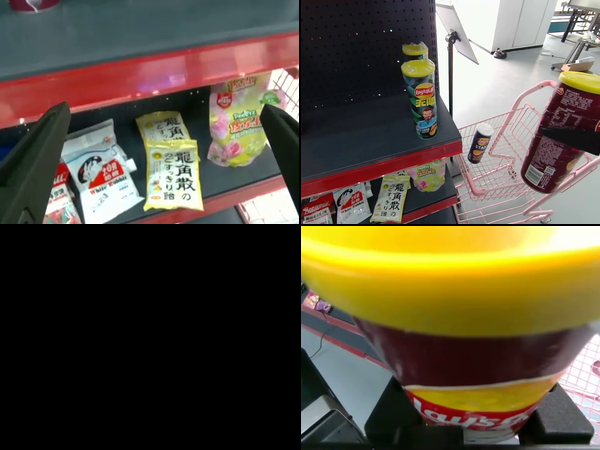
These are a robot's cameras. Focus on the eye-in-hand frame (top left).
### Estimate depth: the spot at pixel (148, 23). (Unit: centimeters)
~28.4cm

### distance from camera to the pink-and-green bag @ (239, 122) (centimeters)?
~55.9cm

### camera to the spot at pixel (31, 213) longer than camera to the white bag @ (96, 180)? Return a boolean.
false

### Is the distance from the camera to the yellow bag @ (170, 174) greater than the distance to the spot at pixel (164, 72)? Return a boolean.
true

### How far back from the lens is the spot at pixel (17, 34) (centimeters)?
~27.6cm

### For this image, determine the depth of the spot at pixel (198, 112). (Unit: centimeters)
~76.7cm

### Quick sanity check: the spot at pixel (210, 9) more than 10cm out from the camera? Return a boolean.
true

### how far between the white bag @ (96, 180) and the spot at pixel (17, 34)
(Unit: centimeters)
~37.5cm

